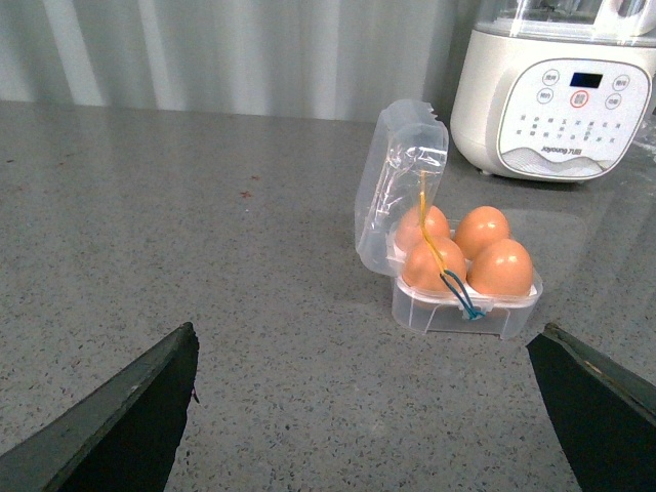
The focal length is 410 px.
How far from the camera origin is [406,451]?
20.3 cm

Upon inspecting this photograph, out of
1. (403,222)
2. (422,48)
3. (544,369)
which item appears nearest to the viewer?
(544,369)

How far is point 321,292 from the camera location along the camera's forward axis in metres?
0.309

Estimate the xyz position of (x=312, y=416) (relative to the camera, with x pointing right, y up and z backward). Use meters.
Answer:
(-0.008, -0.088, -0.218)

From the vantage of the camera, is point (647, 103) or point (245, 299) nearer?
point (245, 299)

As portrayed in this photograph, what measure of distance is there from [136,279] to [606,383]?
0.310 metres

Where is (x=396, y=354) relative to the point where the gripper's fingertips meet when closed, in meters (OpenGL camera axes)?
(0.035, -0.043, -0.157)

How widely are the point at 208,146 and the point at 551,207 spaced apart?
1.514 ft

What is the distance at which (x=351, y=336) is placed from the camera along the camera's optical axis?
27.0 cm

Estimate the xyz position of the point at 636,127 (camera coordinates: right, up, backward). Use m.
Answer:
(0.342, 0.138, -0.449)

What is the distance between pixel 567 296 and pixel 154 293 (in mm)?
318

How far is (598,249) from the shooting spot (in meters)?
0.388

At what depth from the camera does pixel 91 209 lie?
40.9cm

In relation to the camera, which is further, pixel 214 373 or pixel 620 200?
pixel 620 200

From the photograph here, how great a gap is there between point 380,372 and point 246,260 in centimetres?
15.2

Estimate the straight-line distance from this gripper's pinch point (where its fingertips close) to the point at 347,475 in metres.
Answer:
0.123

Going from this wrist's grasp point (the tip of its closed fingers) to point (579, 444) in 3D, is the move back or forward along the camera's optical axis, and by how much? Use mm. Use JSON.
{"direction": "back", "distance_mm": 17}

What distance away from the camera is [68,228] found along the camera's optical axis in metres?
0.375

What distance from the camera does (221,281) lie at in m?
0.316

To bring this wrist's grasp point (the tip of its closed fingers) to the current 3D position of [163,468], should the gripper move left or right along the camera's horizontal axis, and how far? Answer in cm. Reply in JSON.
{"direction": "left", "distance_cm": 4.3}

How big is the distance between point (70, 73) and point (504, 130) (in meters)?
0.741

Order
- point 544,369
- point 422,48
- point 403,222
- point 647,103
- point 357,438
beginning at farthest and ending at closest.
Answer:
1. point 422,48
2. point 647,103
3. point 403,222
4. point 357,438
5. point 544,369

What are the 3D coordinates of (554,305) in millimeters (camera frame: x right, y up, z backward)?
(173, -41, -310)

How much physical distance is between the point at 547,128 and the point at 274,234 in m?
0.329

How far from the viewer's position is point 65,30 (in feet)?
2.269

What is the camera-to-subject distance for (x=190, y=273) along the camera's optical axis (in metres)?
0.324

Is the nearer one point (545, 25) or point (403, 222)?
point (403, 222)
